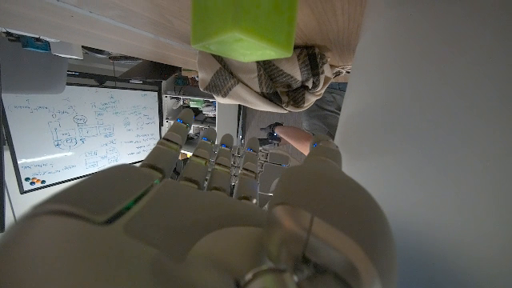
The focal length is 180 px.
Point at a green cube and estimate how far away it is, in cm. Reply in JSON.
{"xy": [243, 29], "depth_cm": 9.9}
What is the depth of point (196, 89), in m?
1.847
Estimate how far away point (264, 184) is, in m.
0.357
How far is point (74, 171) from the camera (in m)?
1.393
